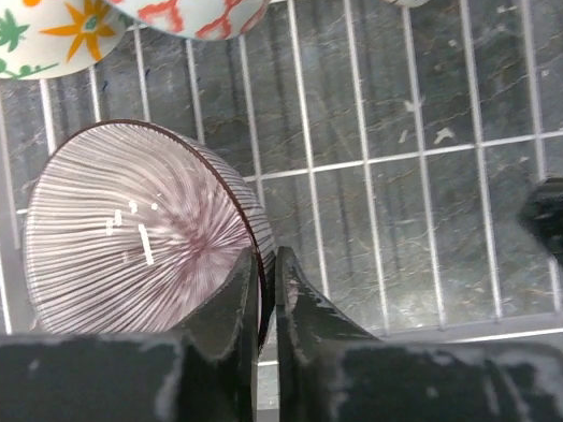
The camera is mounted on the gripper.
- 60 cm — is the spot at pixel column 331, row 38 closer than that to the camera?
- Yep.
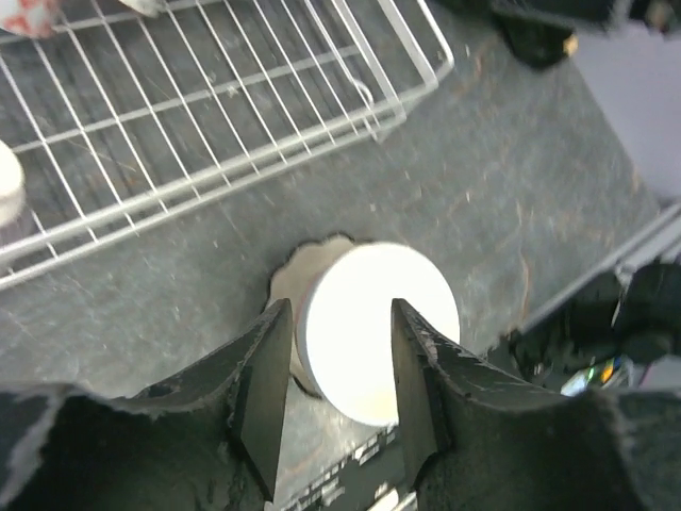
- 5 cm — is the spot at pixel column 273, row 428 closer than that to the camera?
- Nope.
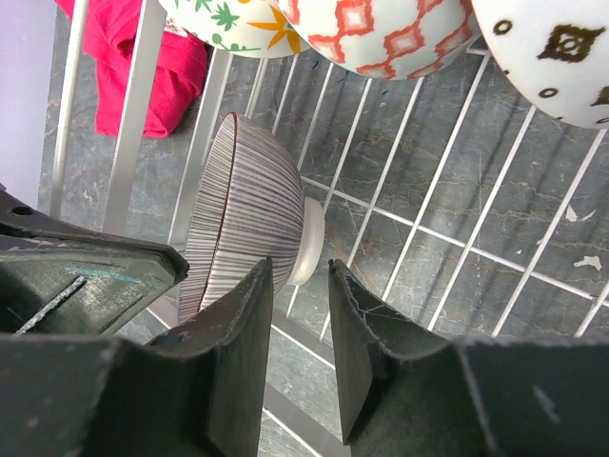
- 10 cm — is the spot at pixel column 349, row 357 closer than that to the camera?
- Yep.
